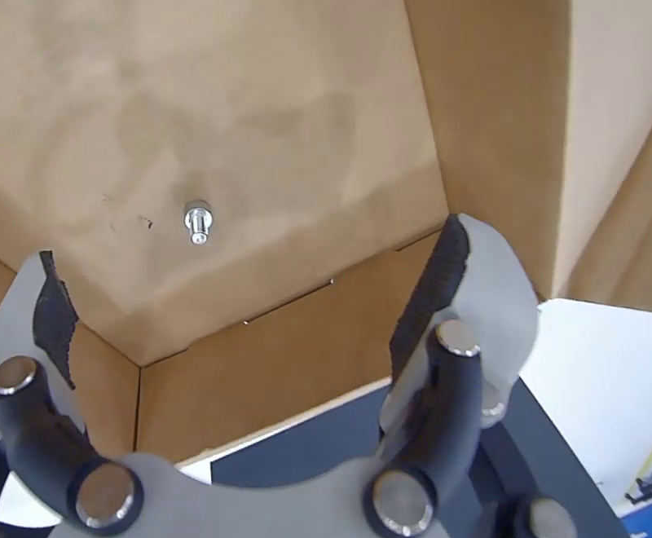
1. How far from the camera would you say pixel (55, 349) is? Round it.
Approximately 0.09m.
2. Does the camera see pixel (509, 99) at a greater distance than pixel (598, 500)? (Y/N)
N.
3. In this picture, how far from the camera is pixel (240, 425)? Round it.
Approximately 0.19m.
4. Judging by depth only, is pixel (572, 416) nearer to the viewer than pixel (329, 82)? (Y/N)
N.
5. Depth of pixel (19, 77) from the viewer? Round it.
Approximately 0.11m.
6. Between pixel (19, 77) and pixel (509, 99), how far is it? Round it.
Approximately 0.17m.
